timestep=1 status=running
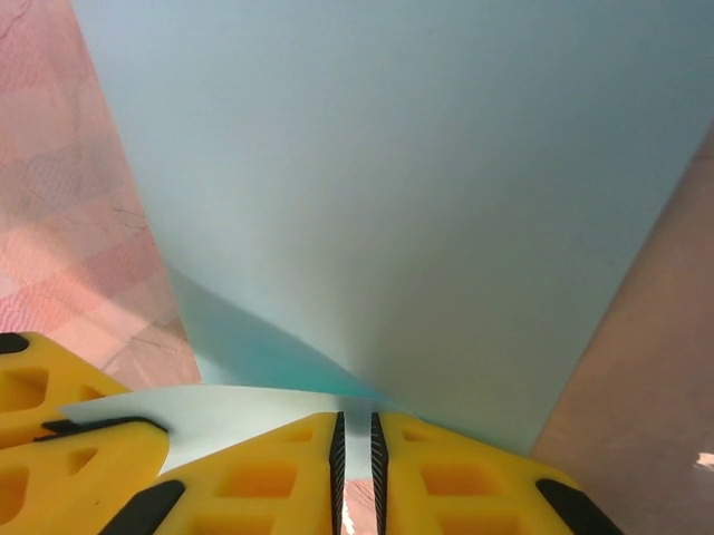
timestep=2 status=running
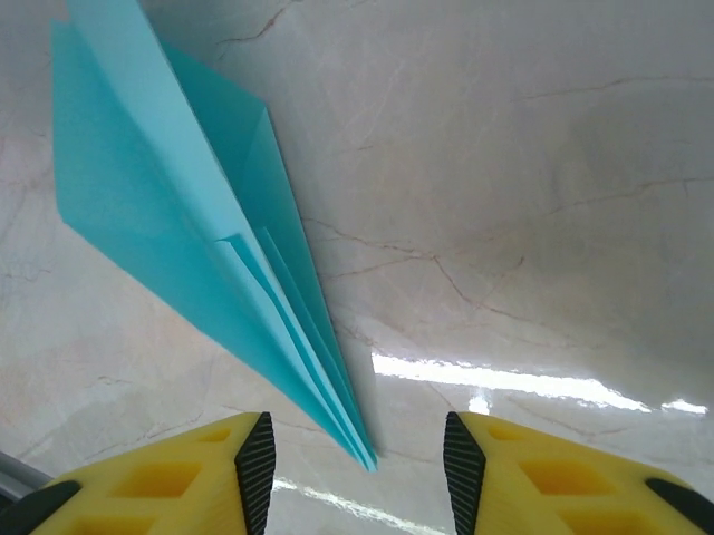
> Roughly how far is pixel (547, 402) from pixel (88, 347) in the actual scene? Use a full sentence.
Measured in 3D, the distance from pixel (547, 402) to pixel (88, 347) is 23.6 cm.
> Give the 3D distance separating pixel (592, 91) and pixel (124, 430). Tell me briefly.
Between pixel (592, 91) and pixel (124, 430), the distance is 26.8 cm.
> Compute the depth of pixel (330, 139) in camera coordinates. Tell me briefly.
The camera depth at pixel (330, 139) is 13.5 cm.
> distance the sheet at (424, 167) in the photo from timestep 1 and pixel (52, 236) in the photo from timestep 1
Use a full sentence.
In the real scene, the sheet at (424, 167) in the photo from timestep 1 and pixel (52, 236) in the photo from timestep 1 are separated by 17.1 cm, point to point.
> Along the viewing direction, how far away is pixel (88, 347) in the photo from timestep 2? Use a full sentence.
In camera coordinates, pixel (88, 347) in the photo from timestep 2 has a depth of 24.3 cm.
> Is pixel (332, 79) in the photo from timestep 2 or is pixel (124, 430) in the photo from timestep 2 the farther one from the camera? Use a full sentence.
Between pixel (332, 79) in the photo from timestep 2 and pixel (124, 430) in the photo from timestep 2, the greater distance from the camera belongs to pixel (124, 430) in the photo from timestep 2.
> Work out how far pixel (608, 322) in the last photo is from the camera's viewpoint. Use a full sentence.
From the look of it, pixel (608, 322) in the last photo is 10.7 cm from the camera.
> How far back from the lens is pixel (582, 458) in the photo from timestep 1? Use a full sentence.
The image puts pixel (582, 458) in the photo from timestep 1 at a depth of 6.6 cm.
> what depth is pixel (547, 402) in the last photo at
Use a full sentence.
The camera depth at pixel (547, 402) in the last photo is 12.0 cm.
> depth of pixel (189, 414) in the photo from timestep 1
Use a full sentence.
Pixel (189, 414) in the photo from timestep 1 is at a depth of 10.6 cm.
